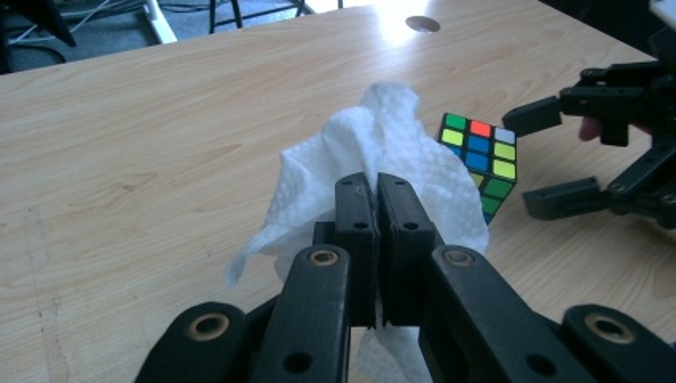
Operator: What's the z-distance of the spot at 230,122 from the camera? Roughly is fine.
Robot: Roughly 32 centimeters from the viewpoint.
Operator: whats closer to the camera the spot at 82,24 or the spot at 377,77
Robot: The spot at 377,77 is in front.
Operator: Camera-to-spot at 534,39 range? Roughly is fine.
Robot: It's 48 centimeters away.
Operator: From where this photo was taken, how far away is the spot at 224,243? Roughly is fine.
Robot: Roughly 24 centimeters from the viewpoint.
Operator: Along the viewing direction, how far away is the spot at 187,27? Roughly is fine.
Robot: That's 157 centimeters.
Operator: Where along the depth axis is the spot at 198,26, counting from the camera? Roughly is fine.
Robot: Roughly 159 centimeters from the viewpoint.
